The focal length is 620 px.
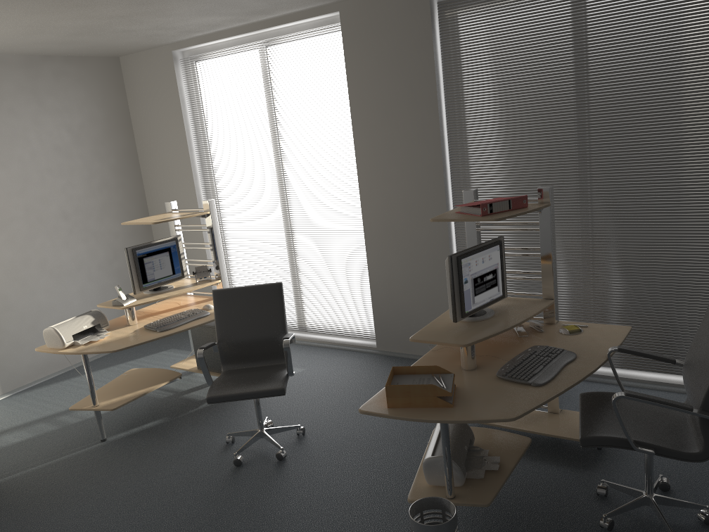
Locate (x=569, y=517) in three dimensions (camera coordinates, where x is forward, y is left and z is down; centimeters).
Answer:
(315, -109, 127)

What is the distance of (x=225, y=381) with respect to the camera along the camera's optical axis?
3.99m

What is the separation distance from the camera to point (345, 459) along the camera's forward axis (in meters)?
3.94

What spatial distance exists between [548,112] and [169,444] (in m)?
3.55

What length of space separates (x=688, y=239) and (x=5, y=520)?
4.61m

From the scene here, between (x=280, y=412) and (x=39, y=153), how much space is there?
3.43 metres

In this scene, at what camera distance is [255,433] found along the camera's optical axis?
13.7ft

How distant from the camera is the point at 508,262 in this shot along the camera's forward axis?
4831 mm

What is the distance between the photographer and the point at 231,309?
14.0 feet

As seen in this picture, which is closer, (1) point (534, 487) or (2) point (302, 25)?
(1) point (534, 487)

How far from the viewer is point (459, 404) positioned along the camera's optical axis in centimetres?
290

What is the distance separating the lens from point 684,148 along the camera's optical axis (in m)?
3.99

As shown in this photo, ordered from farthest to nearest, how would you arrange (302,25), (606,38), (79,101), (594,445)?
(79,101) → (302,25) → (606,38) → (594,445)

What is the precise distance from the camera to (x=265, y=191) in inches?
236

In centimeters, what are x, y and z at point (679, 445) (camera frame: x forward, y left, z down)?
(278, -144, 80)

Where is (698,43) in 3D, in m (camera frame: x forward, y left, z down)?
(3.81, -2.10, -1.36)

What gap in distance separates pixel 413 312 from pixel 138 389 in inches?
90.5

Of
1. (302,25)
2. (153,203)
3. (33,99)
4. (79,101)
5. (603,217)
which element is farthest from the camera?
(153,203)

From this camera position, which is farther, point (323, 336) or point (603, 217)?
point (323, 336)

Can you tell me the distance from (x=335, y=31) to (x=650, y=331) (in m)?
3.43

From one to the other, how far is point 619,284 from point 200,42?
4273mm

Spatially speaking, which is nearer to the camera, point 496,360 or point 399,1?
point 496,360

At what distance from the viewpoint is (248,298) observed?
427cm
